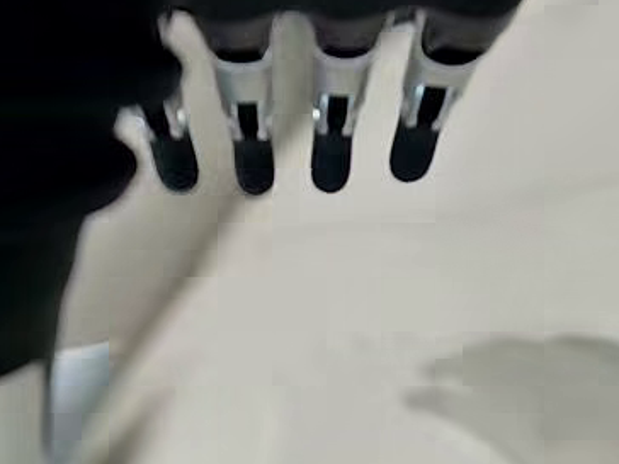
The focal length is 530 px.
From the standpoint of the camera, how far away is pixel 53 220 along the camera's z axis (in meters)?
0.055

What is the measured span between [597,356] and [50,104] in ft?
0.548

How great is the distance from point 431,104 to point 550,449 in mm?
103

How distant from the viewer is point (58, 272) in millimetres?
61

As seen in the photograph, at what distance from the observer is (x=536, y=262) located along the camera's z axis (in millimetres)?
209

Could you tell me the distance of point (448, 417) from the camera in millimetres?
184

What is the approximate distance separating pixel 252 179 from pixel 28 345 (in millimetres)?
114

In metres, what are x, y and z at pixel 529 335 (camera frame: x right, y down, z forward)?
(0.076, 0.036, 0.185)

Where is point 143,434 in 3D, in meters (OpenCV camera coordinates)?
(-0.107, 0.130, 0.335)

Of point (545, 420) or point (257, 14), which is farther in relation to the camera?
point (545, 420)

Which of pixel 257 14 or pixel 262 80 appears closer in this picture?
pixel 257 14

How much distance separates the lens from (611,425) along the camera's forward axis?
146 millimetres

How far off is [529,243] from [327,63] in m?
0.128

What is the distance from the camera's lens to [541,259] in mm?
209

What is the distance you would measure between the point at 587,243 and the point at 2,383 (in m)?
0.195

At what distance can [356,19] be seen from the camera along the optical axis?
81mm

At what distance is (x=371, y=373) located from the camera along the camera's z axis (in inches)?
8.98

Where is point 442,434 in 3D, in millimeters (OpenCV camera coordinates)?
(46, 69, 180)

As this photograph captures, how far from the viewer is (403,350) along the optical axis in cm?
22.4
